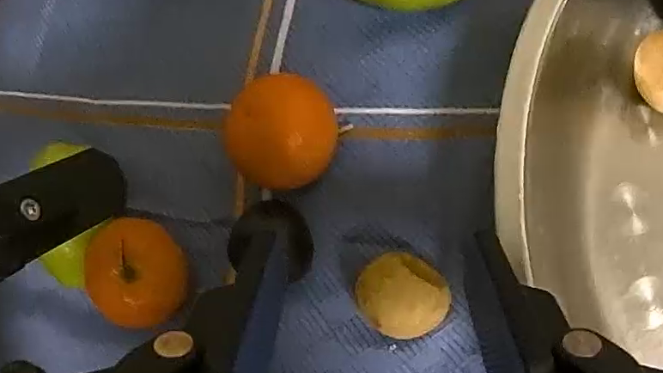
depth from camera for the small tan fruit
Approx. 13.5 cm.
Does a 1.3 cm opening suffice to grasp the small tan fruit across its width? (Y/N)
N.
